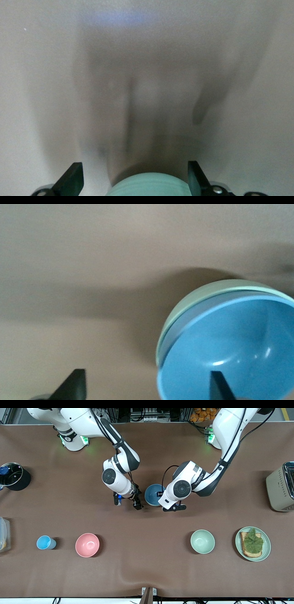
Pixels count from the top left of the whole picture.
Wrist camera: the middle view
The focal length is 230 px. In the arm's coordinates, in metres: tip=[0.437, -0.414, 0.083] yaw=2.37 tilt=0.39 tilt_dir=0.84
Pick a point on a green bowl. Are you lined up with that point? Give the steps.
Green bowl: pixel (205, 298)
Going straight down, the gripper lands at: (150, 317)
Gap right in the picture ~ 0.045 m
Gap up in the picture ~ 0.050 m
Picture right, in the arm's axes = (cos(yaw), sin(yaw)) = (cos(2.37), sin(2.37)) = (-0.717, 0.697)
Picture up, in the arm's axes = (-sin(yaw), cos(yaw)) = (-0.697, -0.717)
Move = gap right * picture right + gap up * picture up = 0.045 * (-0.717, 0.697) + 0.050 * (-0.697, -0.717) = (-0.067, -0.004) m
New position = tip + move = (0.437, -0.414) + (-0.067, -0.004) = (0.370, -0.418) m
Length of the move = sqrt((-0.067)**2 + (-0.004)**2) = 0.067 m
Lined up (within 0.02 m)? 0.067 >= 0.02, so no
